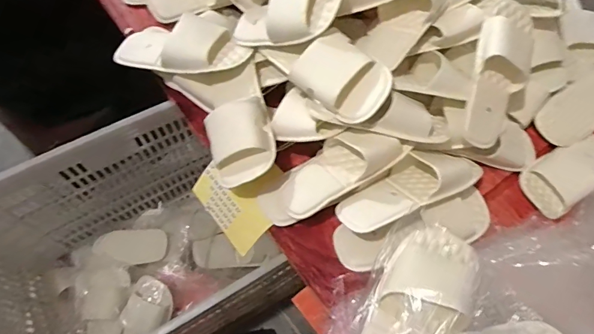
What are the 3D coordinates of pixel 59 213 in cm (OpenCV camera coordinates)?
(-61.2, 12.2, 106.0)

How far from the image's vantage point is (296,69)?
0.619 m

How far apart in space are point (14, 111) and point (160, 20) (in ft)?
2.077

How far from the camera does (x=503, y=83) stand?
65.9 cm

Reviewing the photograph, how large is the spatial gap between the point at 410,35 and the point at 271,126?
0.901 feet

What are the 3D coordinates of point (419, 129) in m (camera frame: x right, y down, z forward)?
(0.194, -0.059, 0.616)

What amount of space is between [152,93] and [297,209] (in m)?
0.834

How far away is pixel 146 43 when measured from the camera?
2.670 ft

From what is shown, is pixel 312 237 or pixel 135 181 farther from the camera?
pixel 135 181

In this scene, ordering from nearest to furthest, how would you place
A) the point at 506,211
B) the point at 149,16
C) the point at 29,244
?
the point at 506,211, the point at 149,16, the point at 29,244

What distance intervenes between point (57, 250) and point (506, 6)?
1221 mm

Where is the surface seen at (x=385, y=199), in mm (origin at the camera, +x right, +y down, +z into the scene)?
(144, 53, 631)

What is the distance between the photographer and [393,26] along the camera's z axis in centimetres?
68.1

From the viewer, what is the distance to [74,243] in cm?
116.0

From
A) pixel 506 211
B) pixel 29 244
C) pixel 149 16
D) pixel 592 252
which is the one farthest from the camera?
pixel 29 244

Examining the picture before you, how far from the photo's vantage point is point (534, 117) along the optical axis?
75.6cm

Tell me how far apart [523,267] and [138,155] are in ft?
2.941

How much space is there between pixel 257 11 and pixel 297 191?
36.3cm

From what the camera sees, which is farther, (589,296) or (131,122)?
(131,122)

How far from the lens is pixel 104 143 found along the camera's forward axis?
3.075 ft

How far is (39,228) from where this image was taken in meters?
1.043

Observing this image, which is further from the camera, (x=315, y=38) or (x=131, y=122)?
(x=131, y=122)

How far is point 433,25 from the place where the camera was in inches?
25.66
